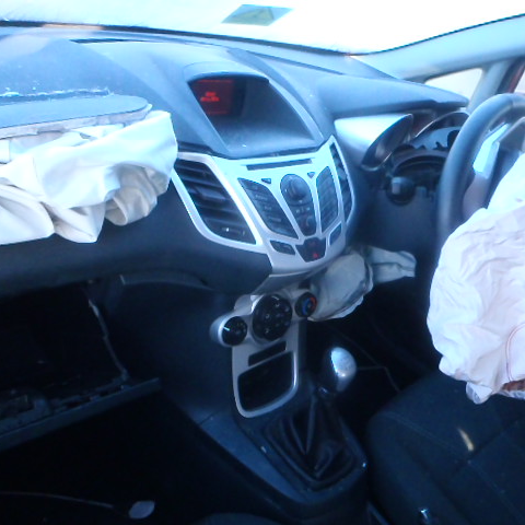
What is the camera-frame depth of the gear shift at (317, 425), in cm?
81.4
